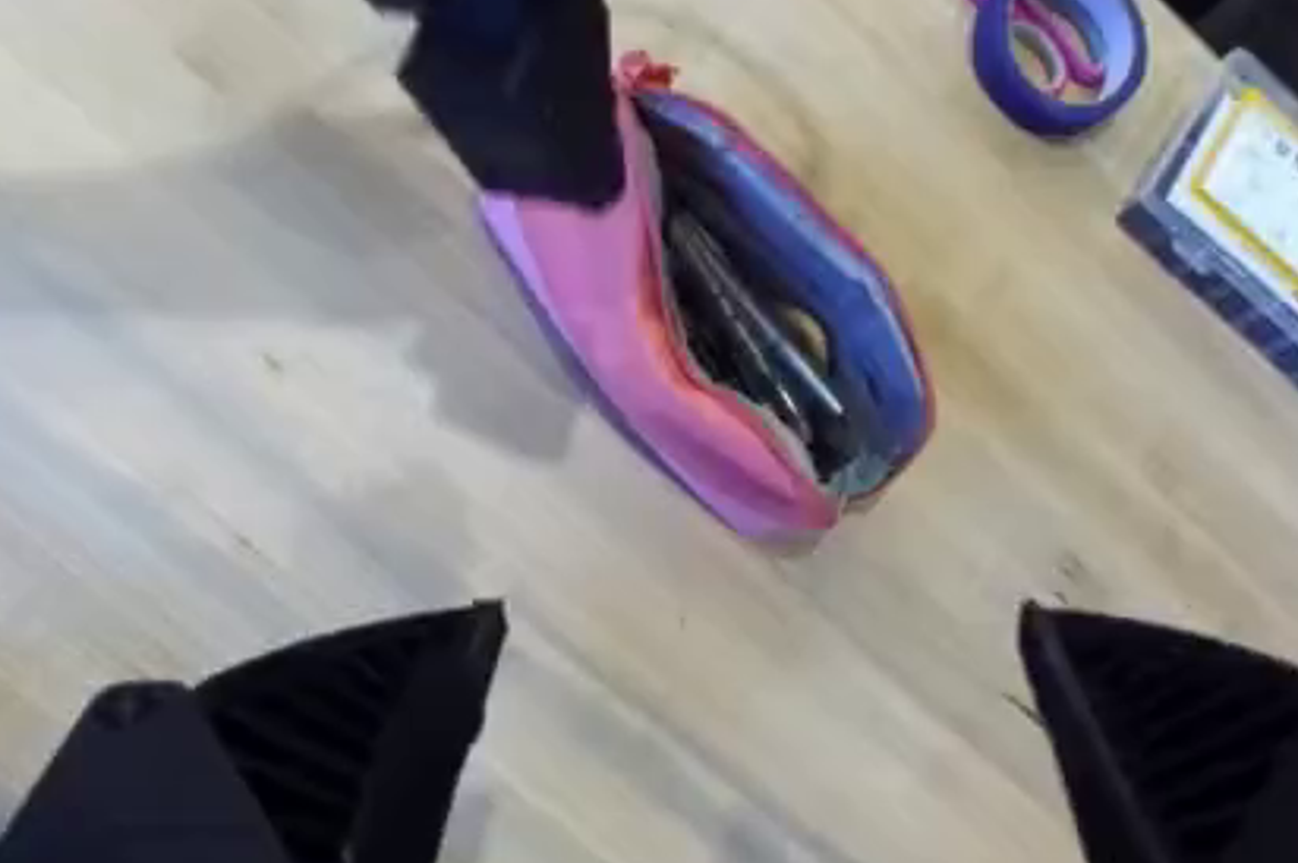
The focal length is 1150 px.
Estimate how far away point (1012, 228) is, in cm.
62.5
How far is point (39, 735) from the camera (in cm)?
42.1
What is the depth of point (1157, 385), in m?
0.636
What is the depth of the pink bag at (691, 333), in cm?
49.2
